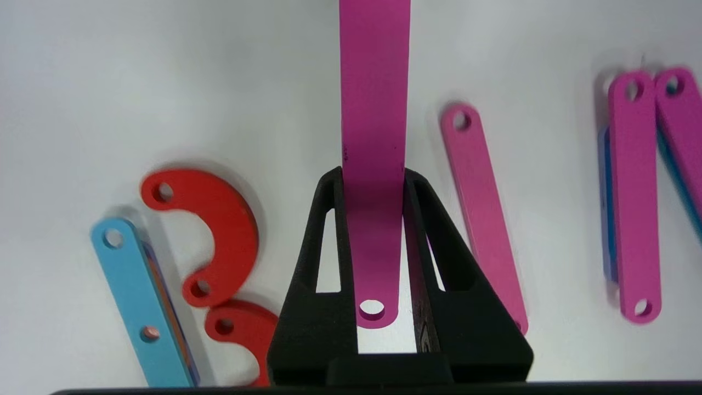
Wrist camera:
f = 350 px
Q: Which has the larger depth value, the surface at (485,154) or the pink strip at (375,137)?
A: the surface at (485,154)
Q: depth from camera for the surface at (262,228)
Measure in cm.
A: 17.8 centimetres
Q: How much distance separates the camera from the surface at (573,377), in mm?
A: 202 millimetres
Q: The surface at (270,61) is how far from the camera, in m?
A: 0.165 metres
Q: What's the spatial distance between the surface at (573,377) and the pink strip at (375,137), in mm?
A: 195 millimetres
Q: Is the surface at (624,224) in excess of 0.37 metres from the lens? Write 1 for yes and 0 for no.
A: 0
